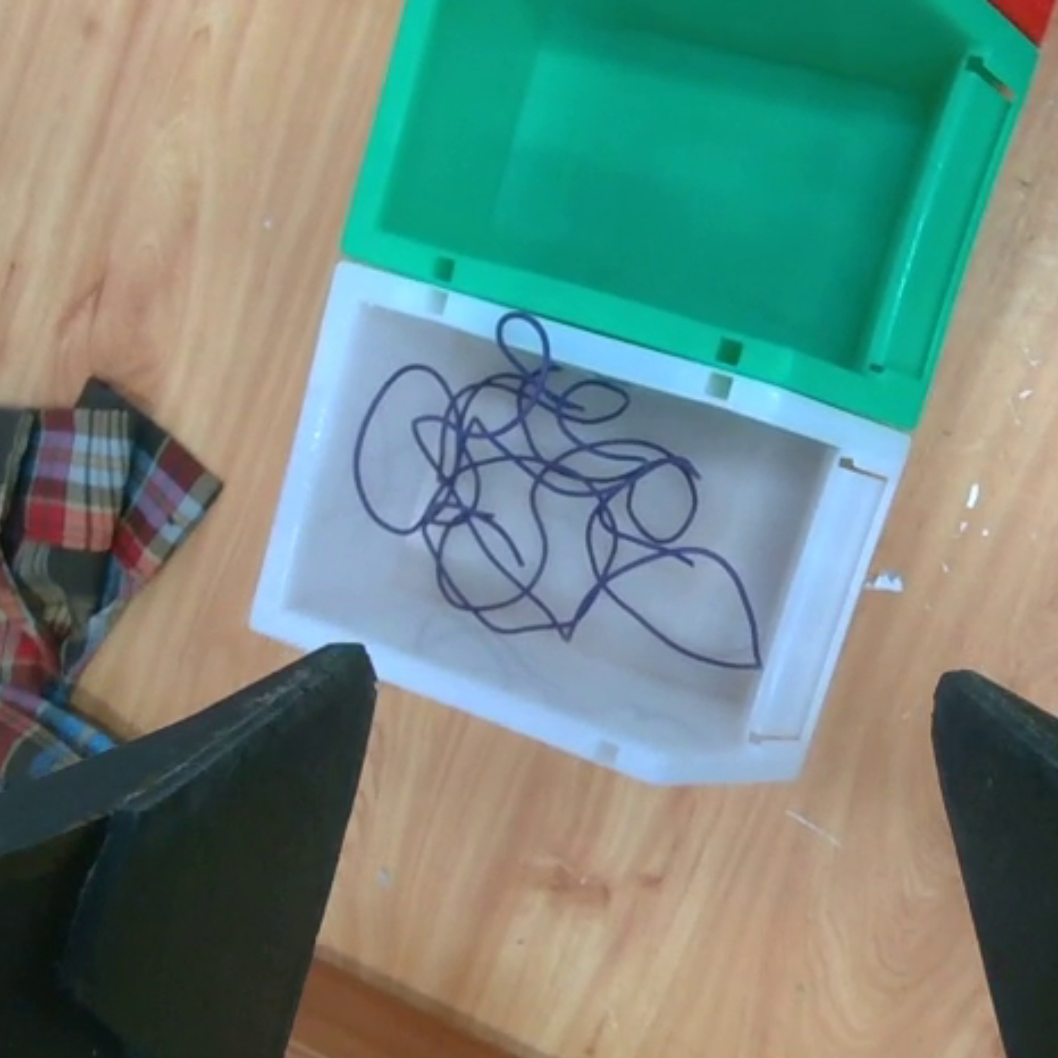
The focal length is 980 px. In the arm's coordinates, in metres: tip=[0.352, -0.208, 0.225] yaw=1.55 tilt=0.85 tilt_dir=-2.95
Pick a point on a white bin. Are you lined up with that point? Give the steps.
White bin: at (673, 720)
Going straight down, the gripper lands at: (780, 590)
Error right in the picture ≈ -0.033 m
Error up in the picture ≈ -0.044 m
Picture right, in the arm's axes = (cos(yaw), sin(yaw)) = (cos(1.55), sin(1.55)) = (0.021, 1.000)
Picture up, in the arm's axes = (-sin(yaw), cos(yaw)) = (-1.000, 0.021)
Move = error right × picture right + error up × picture up = -0.033 × (0.021, 1.000) + (-0.044) × (-1.000, 0.021) = (0.043, -0.034) m
Target = tip + move = (0.352, -0.208) + (0.043, -0.034) = (0.395, -0.242) m
Length of the move = √(0.043² + (-0.034)²) = 0.055 m
Lined up (within 0.02 m)? 0.055 ≥ 0.02, so no
